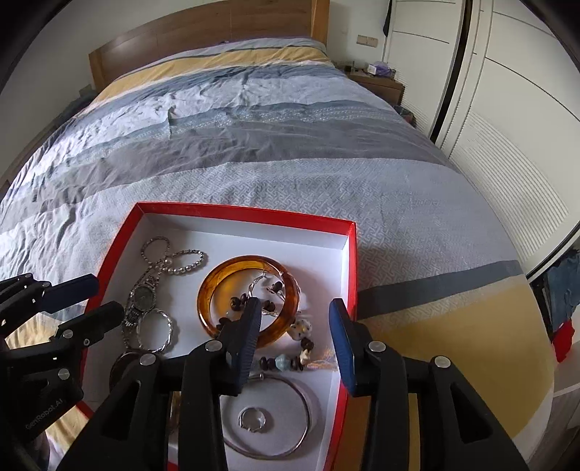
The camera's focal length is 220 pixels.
Operator: How far does the camera sit from the point at (107, 218), in m?
Robot: 0.211 m from the camera.
Operator: Tell me the distance from the camera to the point at (185, 265). Give it in m.
Robot: The depth is 0.182 m.
Operator: Camera distance of the nightstand @ (377, 79), in m?
Robot: Roughly 1.081 m.
Operator: What is the distance between the camera and the point at (308, 215), in m?
Robot: Estimated at 0.164 m.
Operator: What's the distance from my viewpoint to the bed @ (253, 126), in m?
Robot: The camera is 0.332 m from the bed @ (253, 126).
